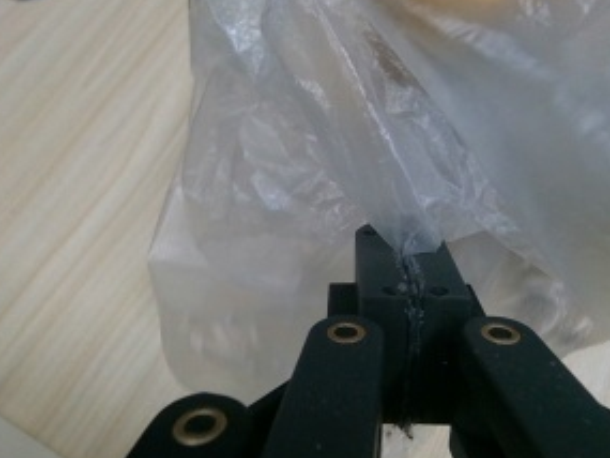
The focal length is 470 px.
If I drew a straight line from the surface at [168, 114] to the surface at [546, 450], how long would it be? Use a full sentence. The straight-line distance between the surface at [168, 114] and the surface at [546, 450] is 26.1 centimeters.
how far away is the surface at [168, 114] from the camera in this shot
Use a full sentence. The distance from the camera to the surface at [168, 114] is 27.1 centimeters.
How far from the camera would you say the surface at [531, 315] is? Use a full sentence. The surface at [531, 315] lies at roughly 19.1 centimeters from the camera.
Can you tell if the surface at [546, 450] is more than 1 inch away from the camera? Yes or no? Yes
